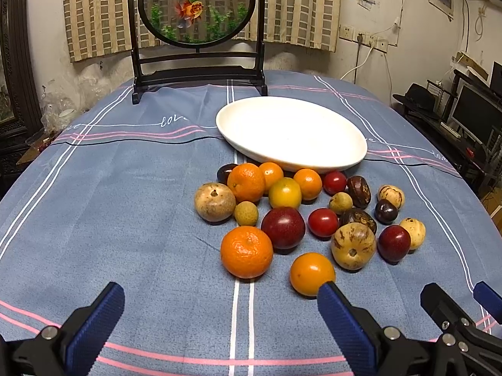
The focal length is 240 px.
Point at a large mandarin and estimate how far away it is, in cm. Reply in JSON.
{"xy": [245, 250], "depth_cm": 18.7}
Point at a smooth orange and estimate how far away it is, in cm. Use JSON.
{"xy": [311, 272], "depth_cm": 17.5}
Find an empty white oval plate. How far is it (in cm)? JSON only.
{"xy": [291, 133], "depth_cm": 38.2}
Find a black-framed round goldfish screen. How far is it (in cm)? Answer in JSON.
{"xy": [197, 30], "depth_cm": 47.5}
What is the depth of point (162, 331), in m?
0.17
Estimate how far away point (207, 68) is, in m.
0.56
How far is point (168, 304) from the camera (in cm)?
18.5
